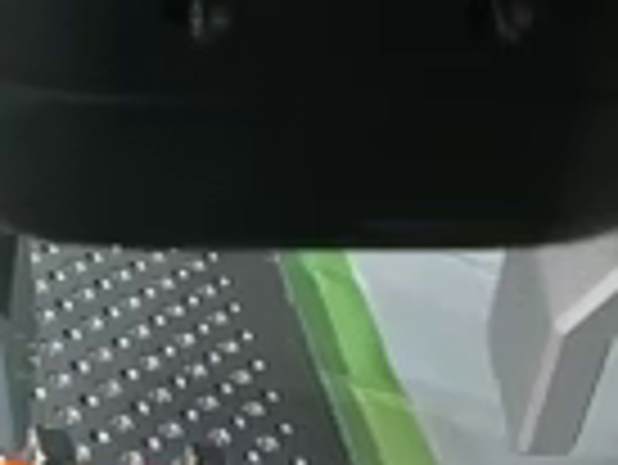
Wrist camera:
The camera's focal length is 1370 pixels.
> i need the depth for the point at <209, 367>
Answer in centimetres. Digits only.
53.9
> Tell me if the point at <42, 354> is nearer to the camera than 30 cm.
no
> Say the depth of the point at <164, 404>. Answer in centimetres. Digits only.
50.6
